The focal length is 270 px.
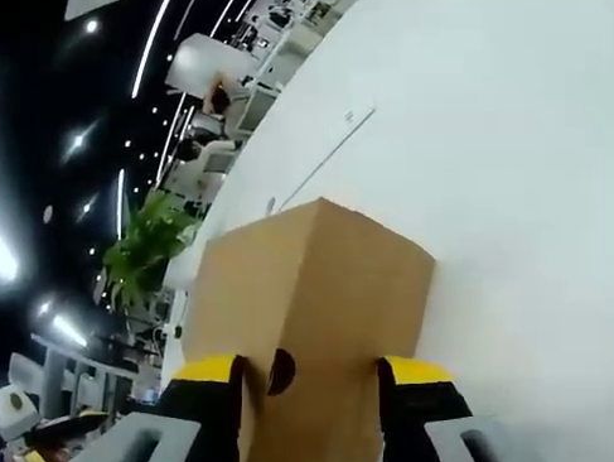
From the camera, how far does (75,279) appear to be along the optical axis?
341.8 cm

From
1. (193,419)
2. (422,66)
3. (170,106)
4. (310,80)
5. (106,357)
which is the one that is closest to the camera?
(193,419)

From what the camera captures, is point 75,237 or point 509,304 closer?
point 509,304

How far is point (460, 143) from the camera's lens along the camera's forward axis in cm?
16.5

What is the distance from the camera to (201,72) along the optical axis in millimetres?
4250

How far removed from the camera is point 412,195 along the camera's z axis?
0.194 meters

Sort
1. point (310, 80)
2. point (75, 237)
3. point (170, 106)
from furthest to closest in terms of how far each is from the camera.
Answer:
point (170, 106)
point (75, 237)
point (310, 80)

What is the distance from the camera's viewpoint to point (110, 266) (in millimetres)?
568

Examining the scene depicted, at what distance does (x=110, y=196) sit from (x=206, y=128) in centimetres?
235.4

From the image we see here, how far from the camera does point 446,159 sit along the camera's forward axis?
6.82 inches

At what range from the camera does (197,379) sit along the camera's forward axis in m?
0.082

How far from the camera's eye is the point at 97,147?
3116mm

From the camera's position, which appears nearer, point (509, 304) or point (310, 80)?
point (509, 304)

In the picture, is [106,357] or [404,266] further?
[106,357]

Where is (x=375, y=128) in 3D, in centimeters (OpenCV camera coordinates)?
(7.6, -11.4, 27.2)

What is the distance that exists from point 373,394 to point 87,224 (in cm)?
516.2

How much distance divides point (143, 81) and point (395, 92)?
4.997 metres

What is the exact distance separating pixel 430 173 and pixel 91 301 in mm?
5939

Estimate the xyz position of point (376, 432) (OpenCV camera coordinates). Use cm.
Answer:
(3.6, 10.1, 10.2)

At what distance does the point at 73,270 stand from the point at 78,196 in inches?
54.86

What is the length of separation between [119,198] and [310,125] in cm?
520.9

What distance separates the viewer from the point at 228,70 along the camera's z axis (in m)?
4.340

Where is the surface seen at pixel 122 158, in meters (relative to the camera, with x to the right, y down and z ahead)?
(-3.384, -1.382, 3.918)
